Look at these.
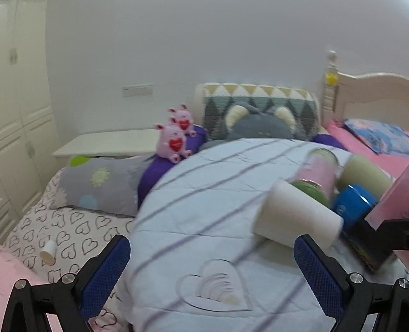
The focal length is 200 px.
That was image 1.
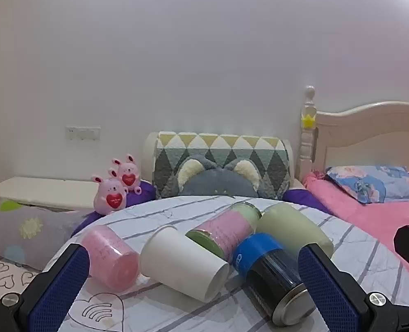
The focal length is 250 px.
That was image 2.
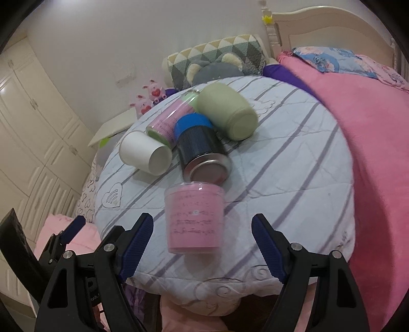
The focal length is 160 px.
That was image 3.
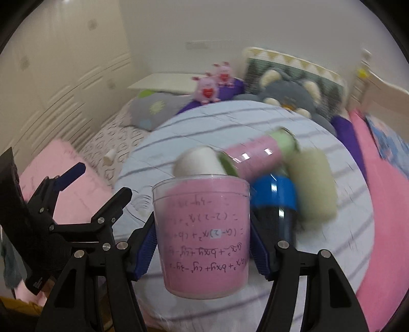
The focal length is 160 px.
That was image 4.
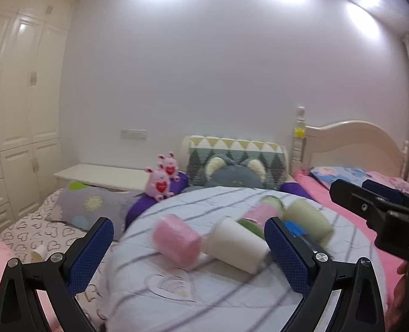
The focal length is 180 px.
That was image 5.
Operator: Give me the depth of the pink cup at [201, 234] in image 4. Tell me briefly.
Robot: Depth: 76 mm.
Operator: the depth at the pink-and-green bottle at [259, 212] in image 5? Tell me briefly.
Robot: About 310 mm from the camera.
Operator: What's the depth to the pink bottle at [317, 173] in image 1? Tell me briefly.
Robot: Maybe 227 mm.
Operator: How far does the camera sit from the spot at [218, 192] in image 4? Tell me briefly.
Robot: Looks like 83 mm.
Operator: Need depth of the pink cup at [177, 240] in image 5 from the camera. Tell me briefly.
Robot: Close to 243 mm.
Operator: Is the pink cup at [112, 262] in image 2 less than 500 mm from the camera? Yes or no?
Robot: Yes.
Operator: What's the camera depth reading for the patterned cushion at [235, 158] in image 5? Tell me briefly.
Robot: Roughly 1162 mm from the viewpoint.
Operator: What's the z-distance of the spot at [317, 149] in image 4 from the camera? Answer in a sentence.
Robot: Its depth is about 189 mm.
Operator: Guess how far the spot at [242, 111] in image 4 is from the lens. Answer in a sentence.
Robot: Its depth is about 380 mm.
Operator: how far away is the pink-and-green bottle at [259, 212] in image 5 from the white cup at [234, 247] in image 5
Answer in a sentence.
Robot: They're about 97 mm apart.
